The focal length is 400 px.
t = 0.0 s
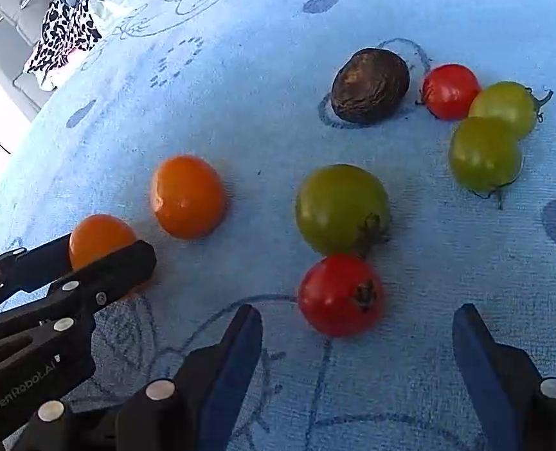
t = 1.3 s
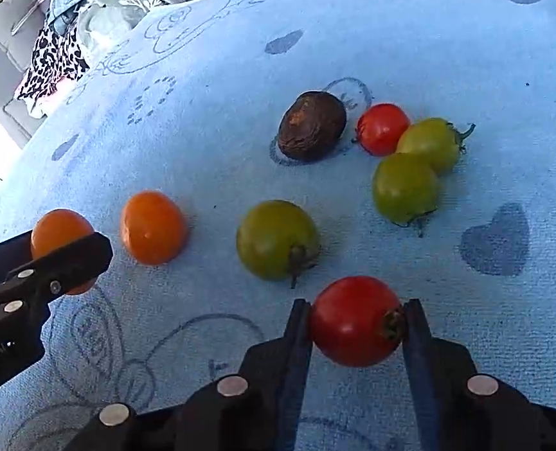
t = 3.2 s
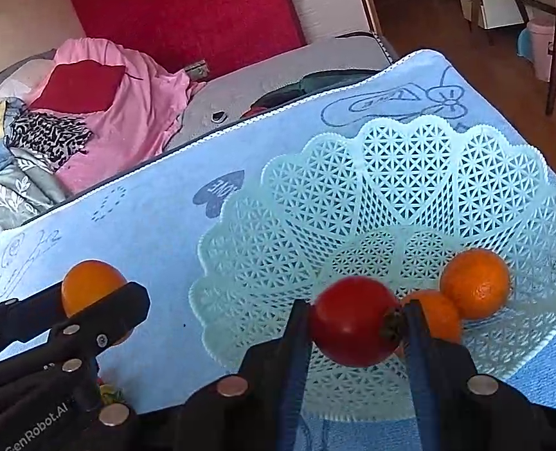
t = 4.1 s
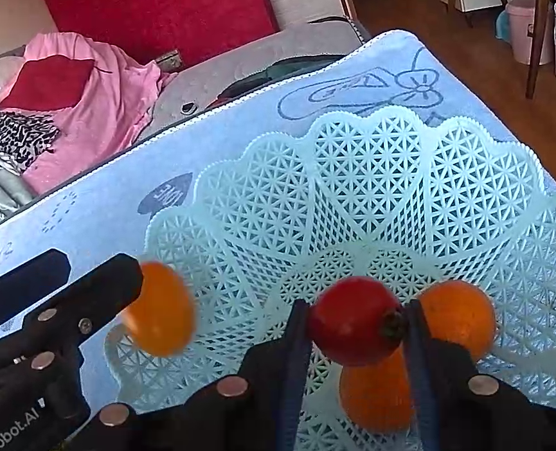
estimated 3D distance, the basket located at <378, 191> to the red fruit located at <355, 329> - 14 centimeters
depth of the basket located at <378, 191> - 23 centimeters
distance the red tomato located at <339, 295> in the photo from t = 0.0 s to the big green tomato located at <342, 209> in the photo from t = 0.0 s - 3 centimeters
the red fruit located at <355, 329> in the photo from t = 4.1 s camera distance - 11 centimeters
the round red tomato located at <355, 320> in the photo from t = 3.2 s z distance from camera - 11 centimeters
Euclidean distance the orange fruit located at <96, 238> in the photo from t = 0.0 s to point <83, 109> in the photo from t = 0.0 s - 22 centimeters
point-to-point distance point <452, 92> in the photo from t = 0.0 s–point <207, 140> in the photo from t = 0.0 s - 14 centimeters
